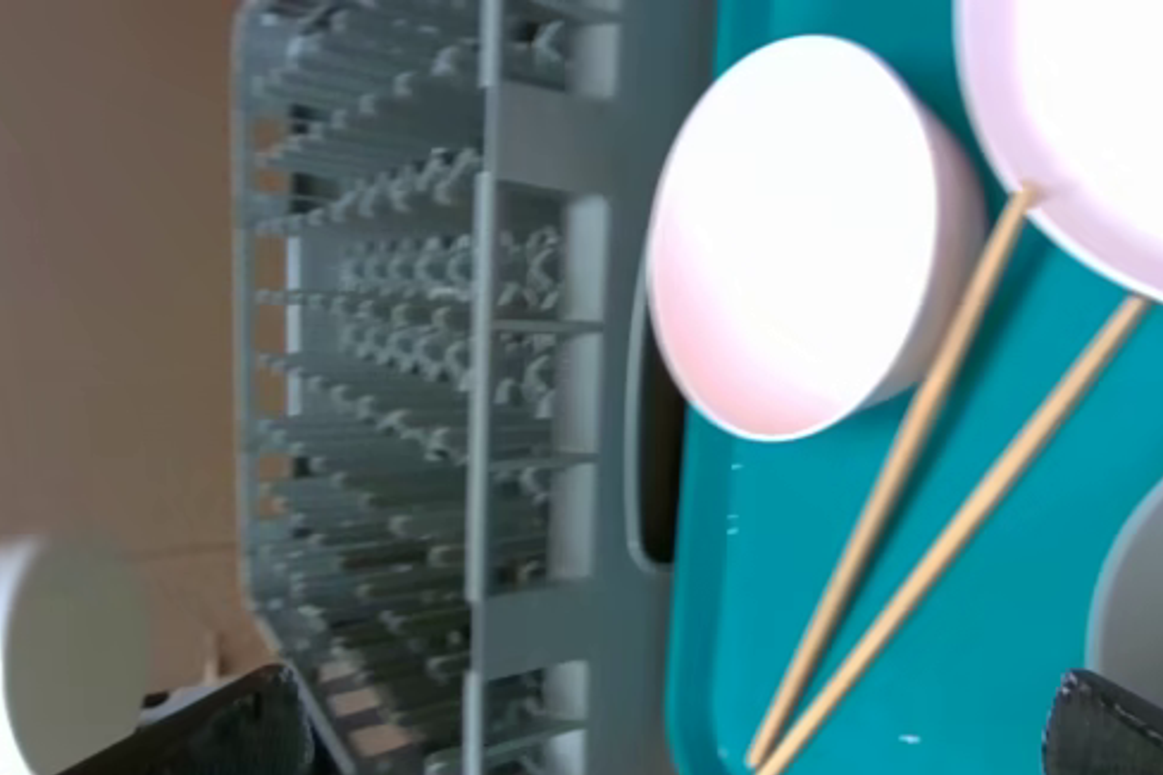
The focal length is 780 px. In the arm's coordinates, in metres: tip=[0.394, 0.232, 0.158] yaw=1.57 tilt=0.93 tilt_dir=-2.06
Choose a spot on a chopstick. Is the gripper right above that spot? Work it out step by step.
Chopstick: pixel (961, 330)
Where the gripper would land: (1155, 543)
Offset right in the image ≈ -0.044 m
Offset up in the image ≈ 0.056 m
Image right, in the arm's axes = (cos(yaw), sin(yaw)) = (cos(1.57), sin(1.57)) = (0.001, 1.000)
Image up, in the arm's axes = (-sin(yaw), cos(yaw)) = (-1.000, 0.001)
Move = offset right * image right + offset up * image up = -0.044 * (0.001, 1.000) + 0.056 * (-1.000, 0.001) = (-0.056, -0.044) m
Goal = tip + move = (0.394, 0.232) + (-0.056, -0.044) = (0.338, 0.188) m
Distance to move = sqrt((-0.056)^2 + (-0.044)^2) = 0.071 m
Lined up (within 0.02 m)? 0.071 >= 0.02, so no
